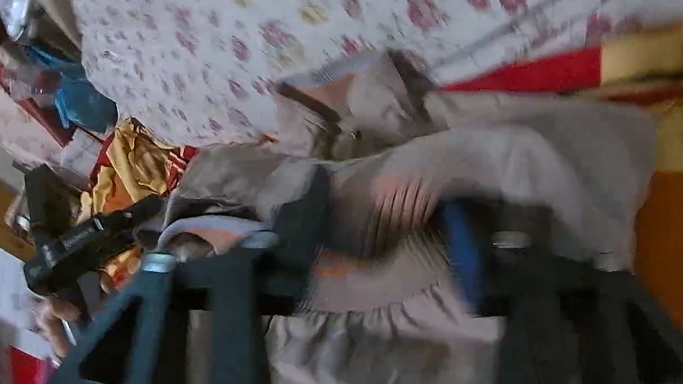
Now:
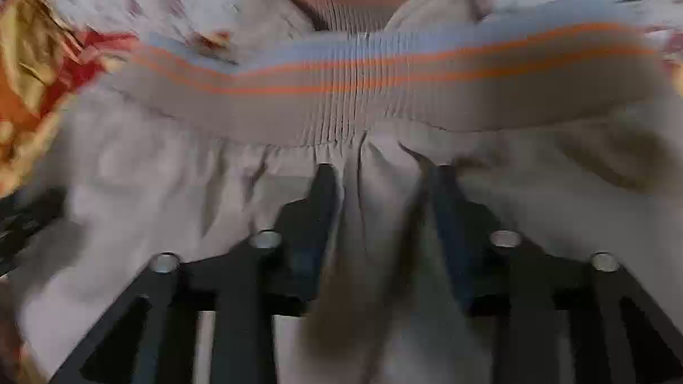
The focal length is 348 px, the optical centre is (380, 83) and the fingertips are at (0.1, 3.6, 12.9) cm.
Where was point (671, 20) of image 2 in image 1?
[578, 13]
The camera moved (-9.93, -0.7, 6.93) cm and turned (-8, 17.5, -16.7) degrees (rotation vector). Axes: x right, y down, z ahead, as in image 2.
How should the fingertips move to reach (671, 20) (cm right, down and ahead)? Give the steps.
Same point in image 1: (578, 13)
Lens distortion: too large to triangulate
Depth by eye ≈ 15.1 cm
Right of the camera ≈ 17.5 cm
Down from the camera ≈ -3.8 cm
Offset = (right, down, depth) − fingertips = (17.5, -3.8, 15.1) − (0.1, 3.6, 12.9) = (17.4, -7.4, 2.2) cm
If I closed now, would that point be between the fingertips? no
